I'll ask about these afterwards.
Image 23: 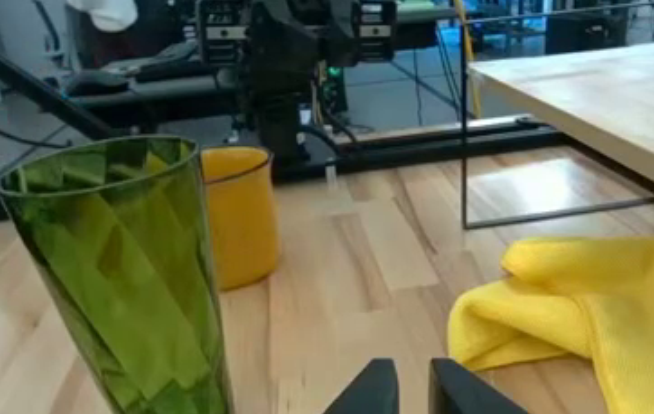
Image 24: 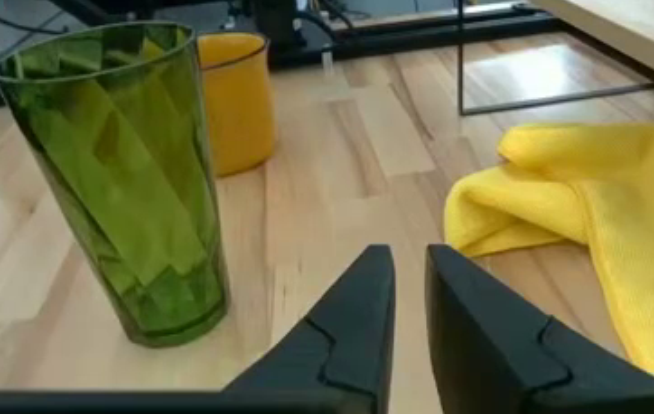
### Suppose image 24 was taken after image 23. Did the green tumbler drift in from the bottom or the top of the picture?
The bottom.

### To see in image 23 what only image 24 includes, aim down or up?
Down.

